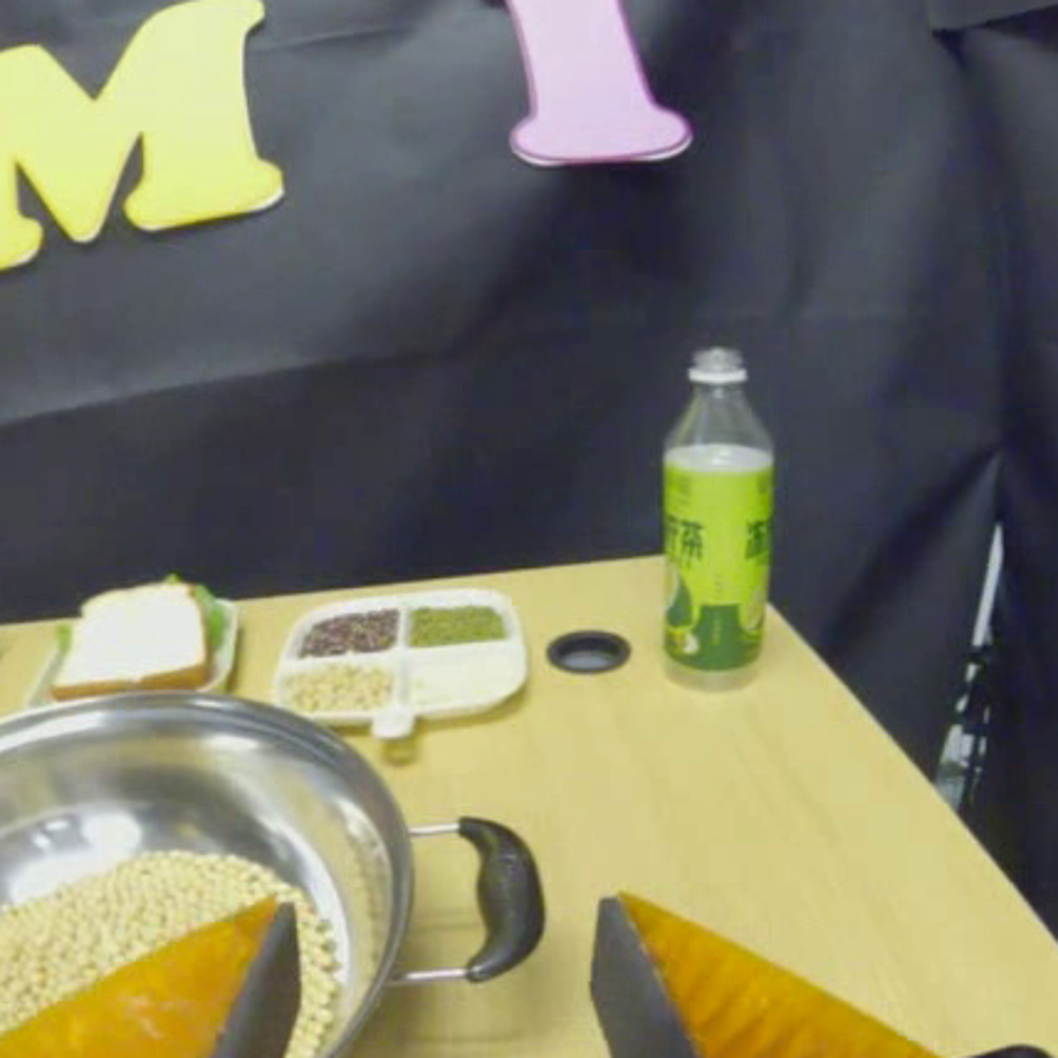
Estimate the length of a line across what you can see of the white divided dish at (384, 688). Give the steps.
Physical size ≈ 16.3 cm
Opposite edges: (276, 679), (526, 651)
Size in the image = √((526 - 276)² + (679 - 651)²) = 252 px
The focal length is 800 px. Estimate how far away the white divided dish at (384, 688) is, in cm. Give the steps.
Depth = focal length · physical size / size in the image = 800 · 16.3 / 252 = 51.7 cm
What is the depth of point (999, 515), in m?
0.714
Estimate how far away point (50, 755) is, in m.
0.352
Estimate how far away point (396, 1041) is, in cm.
25.4
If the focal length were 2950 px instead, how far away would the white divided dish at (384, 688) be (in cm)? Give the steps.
Depth = focal length · physical size / size in the image = 2950 · 16.3 / 252 = 190.8 cm
